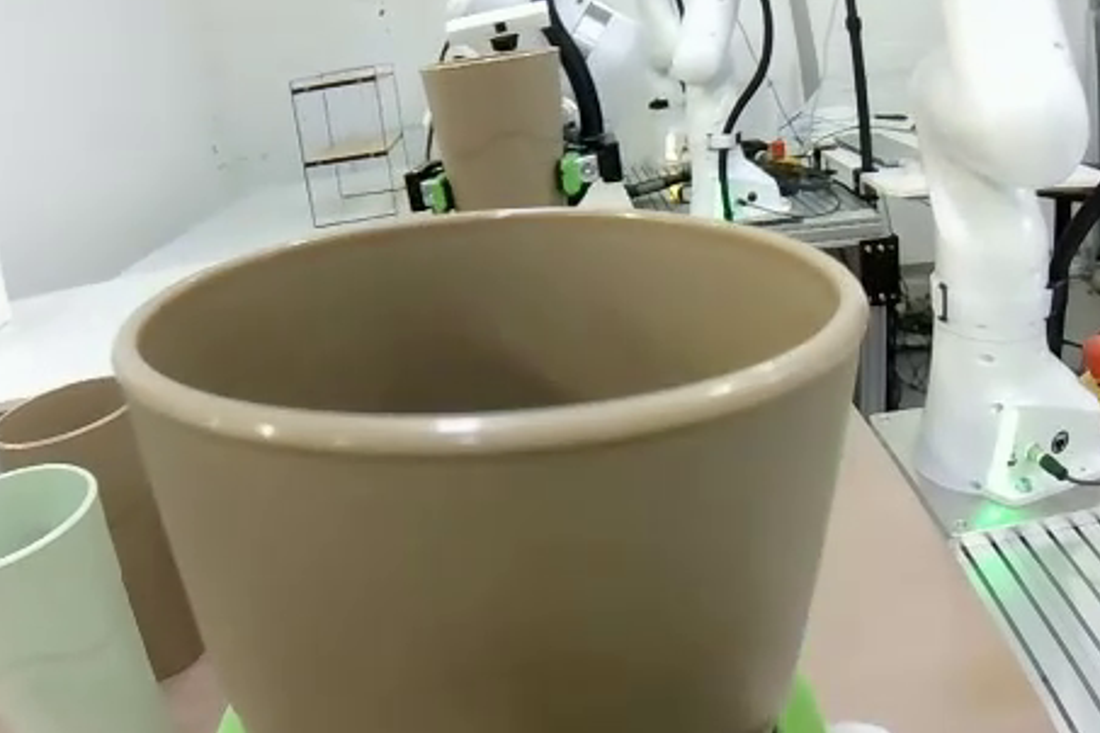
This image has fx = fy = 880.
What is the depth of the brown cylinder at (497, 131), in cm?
52.5
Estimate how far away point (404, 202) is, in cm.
219.1
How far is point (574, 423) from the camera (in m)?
0.061
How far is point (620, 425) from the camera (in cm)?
6.1
